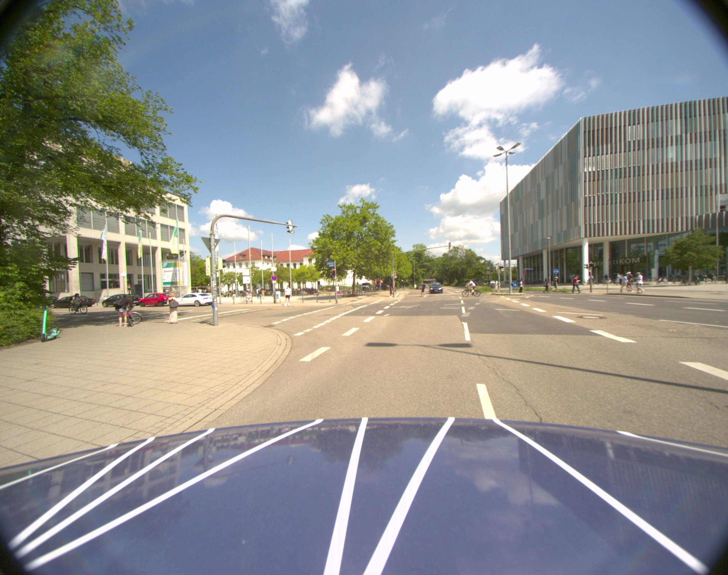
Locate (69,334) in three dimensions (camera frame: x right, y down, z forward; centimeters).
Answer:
(-1234, 185, 1065)

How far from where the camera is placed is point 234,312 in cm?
1861

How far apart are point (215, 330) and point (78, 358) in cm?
485

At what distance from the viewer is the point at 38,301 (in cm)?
1077

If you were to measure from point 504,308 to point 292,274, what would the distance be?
1697 inches

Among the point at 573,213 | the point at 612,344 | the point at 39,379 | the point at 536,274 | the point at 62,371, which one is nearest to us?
the point at 39,379

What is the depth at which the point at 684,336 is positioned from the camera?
643cm

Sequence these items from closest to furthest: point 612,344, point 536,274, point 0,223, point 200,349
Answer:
point 612,344 < point 200,349 < point 0,223 < point 536,274

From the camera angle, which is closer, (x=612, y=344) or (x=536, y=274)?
(x=612, y=344)

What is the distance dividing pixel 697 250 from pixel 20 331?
4911 cm

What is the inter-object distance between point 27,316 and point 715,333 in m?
20.7

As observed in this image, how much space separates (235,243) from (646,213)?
69087 mm

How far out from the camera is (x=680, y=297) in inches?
729

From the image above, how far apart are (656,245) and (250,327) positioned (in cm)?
7570

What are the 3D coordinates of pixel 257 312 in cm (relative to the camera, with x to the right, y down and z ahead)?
(-771, 157, 1834)

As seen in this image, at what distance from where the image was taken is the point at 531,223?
6281cm

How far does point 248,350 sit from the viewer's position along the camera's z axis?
722 cm

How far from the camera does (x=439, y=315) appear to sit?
520 inches

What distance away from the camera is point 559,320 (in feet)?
32.3

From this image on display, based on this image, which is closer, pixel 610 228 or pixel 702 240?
pixel 702 240

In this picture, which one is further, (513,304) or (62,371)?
(513,304)

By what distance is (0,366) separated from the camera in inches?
228

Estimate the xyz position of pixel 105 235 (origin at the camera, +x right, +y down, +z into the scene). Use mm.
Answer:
(-32150, -6741, 31620)
